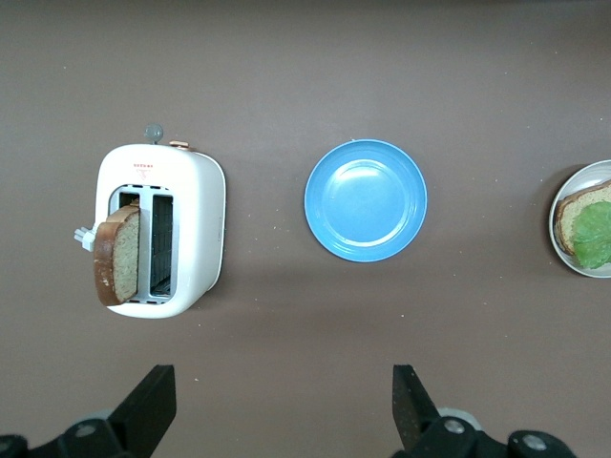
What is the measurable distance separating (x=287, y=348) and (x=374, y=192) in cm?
30.9

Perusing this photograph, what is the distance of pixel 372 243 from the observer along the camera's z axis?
2.035ft

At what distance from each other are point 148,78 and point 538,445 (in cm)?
66.3

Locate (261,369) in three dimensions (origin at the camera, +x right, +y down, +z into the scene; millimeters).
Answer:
(-85, 241, 652)

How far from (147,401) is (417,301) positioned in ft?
1.89

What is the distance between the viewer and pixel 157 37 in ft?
1.91

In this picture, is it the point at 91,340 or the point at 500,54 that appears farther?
the point at 91,340

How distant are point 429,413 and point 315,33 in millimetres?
606

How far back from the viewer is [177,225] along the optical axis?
459 millimetres

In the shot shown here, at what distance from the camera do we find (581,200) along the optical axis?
0.60 meters

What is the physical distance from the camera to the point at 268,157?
610 millimetres

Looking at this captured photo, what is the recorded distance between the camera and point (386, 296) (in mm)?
641

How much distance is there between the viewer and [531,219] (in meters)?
0.63

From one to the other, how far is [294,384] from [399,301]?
237 mm

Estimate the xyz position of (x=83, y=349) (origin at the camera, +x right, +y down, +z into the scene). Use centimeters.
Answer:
(-39.4, 20.4, 64.1)

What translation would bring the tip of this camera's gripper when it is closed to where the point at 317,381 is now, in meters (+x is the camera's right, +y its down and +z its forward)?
(0.025, 0.201, 0.492)

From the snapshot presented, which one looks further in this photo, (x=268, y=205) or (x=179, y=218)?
(x=268, y=205)

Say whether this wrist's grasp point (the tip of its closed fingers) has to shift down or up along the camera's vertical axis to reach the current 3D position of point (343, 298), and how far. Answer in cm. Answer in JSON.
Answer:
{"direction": "down", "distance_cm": 5.0}

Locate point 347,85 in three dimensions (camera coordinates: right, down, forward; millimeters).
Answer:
(62, -240, 599)

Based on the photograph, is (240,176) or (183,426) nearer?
(240,176)

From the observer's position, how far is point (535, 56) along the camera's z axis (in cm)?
60.0

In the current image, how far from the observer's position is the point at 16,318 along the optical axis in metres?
0.63

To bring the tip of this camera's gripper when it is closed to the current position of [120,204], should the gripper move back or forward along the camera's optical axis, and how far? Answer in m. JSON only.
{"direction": "forward", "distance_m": 0.300}

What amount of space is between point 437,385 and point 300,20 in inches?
26.25

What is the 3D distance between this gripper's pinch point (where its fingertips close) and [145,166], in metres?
0.37

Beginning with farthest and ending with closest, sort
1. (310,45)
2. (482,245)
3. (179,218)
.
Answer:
(482,245)
(310,45)
(179,218)

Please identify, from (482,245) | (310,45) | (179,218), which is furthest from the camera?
(482,245)
